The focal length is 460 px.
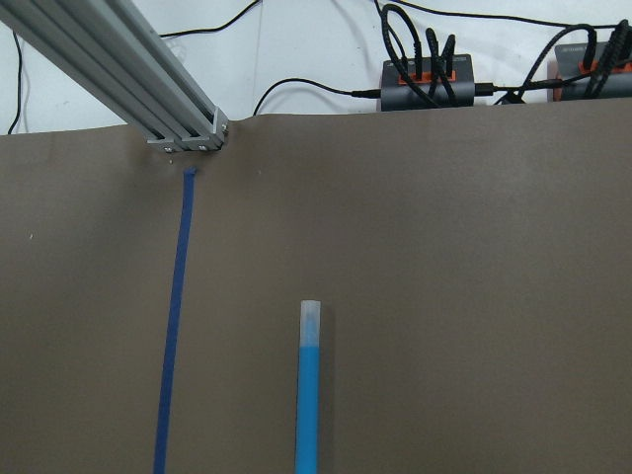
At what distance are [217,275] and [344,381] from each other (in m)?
0.14

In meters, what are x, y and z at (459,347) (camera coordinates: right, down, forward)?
(0.106, 0.083, 0.337)

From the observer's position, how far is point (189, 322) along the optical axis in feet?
1.26

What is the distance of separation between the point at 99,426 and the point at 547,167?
1.380 feet

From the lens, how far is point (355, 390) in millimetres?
345

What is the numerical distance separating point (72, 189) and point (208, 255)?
0.536ft

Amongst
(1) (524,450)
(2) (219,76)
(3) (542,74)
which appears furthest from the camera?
(2) (219,76)

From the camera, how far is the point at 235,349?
37.2 centimetres

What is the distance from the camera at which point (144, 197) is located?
0.42 metres

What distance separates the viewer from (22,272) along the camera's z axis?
1.420ft

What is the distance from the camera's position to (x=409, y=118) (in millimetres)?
386

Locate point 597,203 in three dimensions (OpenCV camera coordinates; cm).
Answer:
(21.0, -2.4, 34.0)

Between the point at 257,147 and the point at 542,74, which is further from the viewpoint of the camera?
the point at 542,74

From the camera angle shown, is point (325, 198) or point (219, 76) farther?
point (219, 76)

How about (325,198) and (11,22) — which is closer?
(11,22)

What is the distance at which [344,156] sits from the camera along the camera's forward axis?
1.281 feet

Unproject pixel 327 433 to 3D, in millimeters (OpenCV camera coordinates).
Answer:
(8, 149, 342)

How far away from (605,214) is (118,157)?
42.2 centimetres

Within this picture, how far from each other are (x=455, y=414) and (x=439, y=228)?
0.453 ft

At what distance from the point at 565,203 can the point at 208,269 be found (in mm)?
290

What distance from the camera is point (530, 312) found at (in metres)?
0.33

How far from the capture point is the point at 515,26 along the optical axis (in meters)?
0.50

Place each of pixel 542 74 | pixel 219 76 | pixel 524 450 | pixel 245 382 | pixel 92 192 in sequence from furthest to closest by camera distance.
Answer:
pixel 219 76
pixel 542 74
pixel 92 192
pixel 245 382
pixel 524 450
